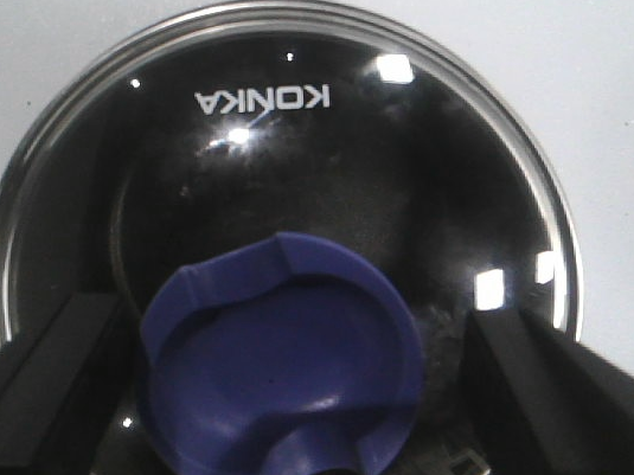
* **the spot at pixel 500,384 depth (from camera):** 0.09 m
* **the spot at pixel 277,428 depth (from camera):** 0.13 m
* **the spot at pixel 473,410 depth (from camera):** 0.10 m
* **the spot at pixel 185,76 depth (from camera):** 0.15 m
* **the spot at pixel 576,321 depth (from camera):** 0.17 m
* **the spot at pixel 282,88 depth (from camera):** 0.15 m
